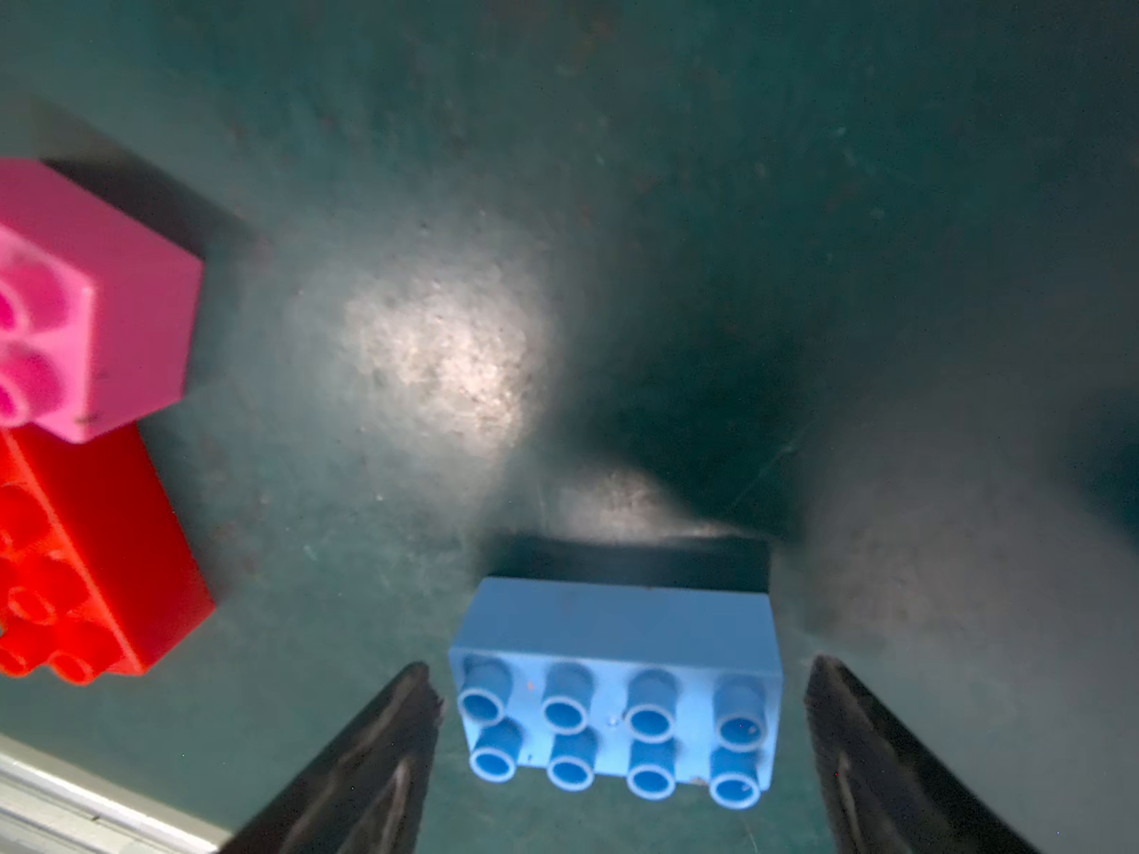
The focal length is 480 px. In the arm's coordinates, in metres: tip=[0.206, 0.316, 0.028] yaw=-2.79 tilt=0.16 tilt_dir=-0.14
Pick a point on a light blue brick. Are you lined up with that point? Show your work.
Light blue brick: at (619, 687)
Going straight down, the gripper lands at: (612, 692)
Error right in the image ≈ 0.003 m
Error up in the image ≈ 0.008 m
Image right, in the arm's axes = (cos(yaw), sin(yaw)) = (cos(-2.79), sin(-2.79)) = (-0.939, -0.344)
Image up, in the arm's axes = (-sin(yaw), cos(yaw)) = (0.344, -0.939)
Move = error right × image right + error up × image up = 0.003 × (-0.939, -0.344) + 0.008 × (0.344, -0.939) = (0.000, -0.009) m
New position = tip + move = (0.206, 0.316) + (0.000, -0.009) = (0.206, 0.307) m
Distance to move = √(0.000² + (-0.009)²) = 0.009 m
Lined up (within 0.02 m)? 0.009 < 0.02, so yes
